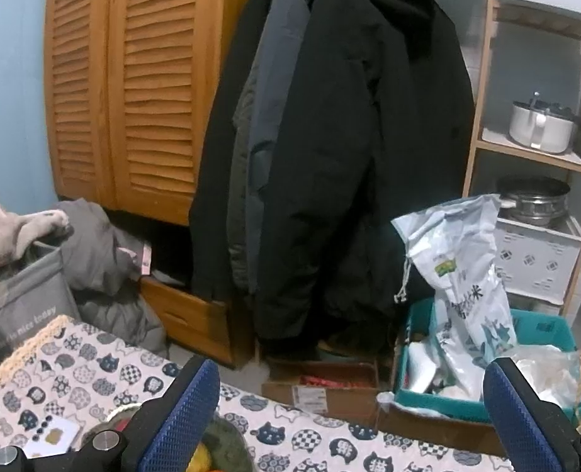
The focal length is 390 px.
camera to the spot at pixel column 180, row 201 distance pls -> 0.918 m
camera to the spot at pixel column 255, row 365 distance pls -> 1.093 m
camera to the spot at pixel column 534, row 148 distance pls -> 0.688 m
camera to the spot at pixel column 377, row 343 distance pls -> 0.945 m
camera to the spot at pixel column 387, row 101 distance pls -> 0.629 m
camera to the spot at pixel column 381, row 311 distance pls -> 0.717 m
